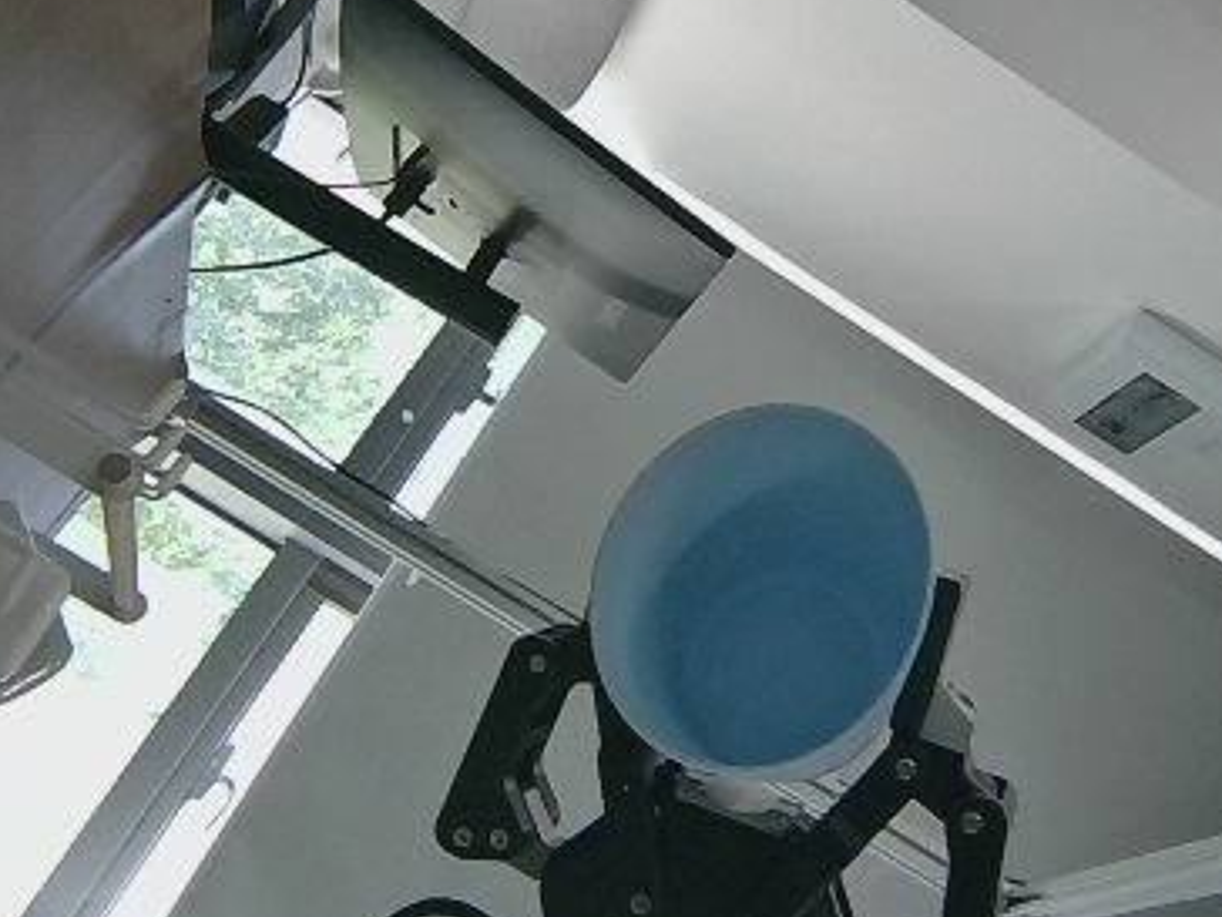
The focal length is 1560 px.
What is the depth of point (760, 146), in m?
2.769
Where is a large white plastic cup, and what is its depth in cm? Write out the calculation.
Position in the image: (760, 572)
Endpoints: (758, 408), (758, 777)
Size in pixels = 777 - 408 = 369 px
Physical size ≈ 8.5 cm
Depth = focal length * physical size / size in pixels = 1560 * 8.5 / 369 = 35.9 cm
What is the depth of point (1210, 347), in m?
2.658
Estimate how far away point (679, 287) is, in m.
1.135
